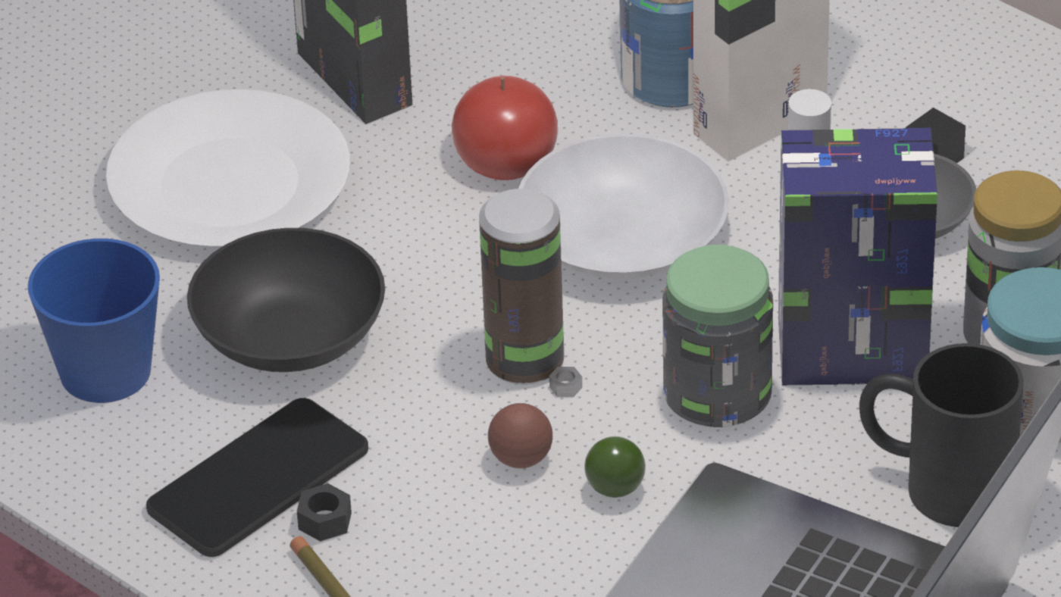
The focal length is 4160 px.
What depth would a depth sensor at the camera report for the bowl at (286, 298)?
Roughly 9.4 feet.
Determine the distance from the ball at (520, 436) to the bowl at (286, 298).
Approximately 0.8 feet.
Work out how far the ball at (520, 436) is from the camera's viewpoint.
That's 8.9 feet.
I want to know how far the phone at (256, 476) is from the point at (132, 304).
~0.6 feet
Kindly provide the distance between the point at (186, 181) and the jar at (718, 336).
I'd say 1.5 feet.
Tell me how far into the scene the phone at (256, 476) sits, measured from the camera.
About 8.9 feet from the camera.
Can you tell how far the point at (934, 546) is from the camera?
Maybe 8.7 feet.
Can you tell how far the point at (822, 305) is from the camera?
9.0 feet, roughly.
